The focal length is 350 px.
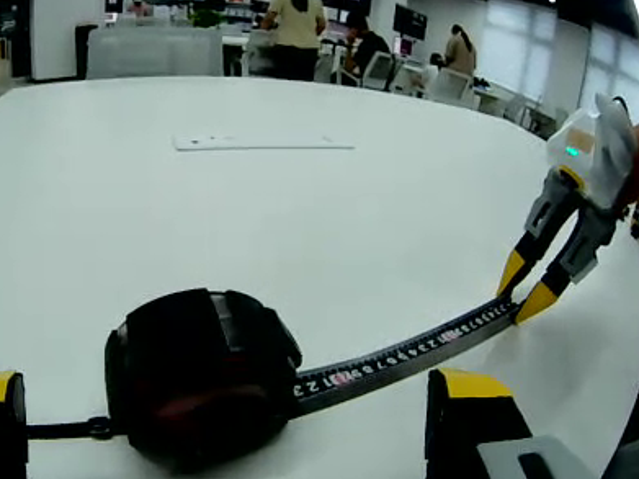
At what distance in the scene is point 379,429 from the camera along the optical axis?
185 mm

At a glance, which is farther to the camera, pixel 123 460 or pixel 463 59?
pixel 463 59

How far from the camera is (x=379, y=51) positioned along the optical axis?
2.992m

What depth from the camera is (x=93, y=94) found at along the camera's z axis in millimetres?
622

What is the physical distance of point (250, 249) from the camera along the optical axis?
29.5cm

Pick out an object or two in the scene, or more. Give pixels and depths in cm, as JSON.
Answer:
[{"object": "black round tape measure case", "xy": [205, 375], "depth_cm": 11.1}]

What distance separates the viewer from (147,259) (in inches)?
9.99

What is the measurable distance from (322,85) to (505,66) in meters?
5.326

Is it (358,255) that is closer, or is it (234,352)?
(234,352)

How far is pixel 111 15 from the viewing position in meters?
4.290

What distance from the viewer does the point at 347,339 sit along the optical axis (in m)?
0.239

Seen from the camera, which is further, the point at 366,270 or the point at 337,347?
the point at 366,270

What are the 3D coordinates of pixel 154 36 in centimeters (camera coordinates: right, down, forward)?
(-50.2, -65.3, 87.7)

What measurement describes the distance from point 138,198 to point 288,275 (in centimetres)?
17.9

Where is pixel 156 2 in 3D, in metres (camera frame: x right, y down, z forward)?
(-2.642, -4.142, 4.485)

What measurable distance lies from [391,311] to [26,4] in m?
6.533

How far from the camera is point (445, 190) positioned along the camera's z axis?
1.676ft

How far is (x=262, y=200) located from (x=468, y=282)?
235 mm
